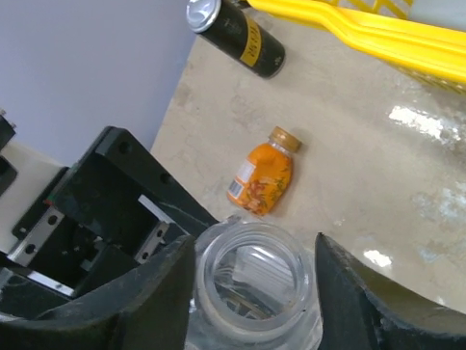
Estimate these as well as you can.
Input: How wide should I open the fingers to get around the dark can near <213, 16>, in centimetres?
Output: 5.3
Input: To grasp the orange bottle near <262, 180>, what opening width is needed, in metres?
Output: 0.065
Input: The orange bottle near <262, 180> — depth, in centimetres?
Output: 49.3
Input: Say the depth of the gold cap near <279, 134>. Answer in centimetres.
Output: 49.8
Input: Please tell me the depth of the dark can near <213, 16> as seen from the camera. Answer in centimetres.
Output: 44.6
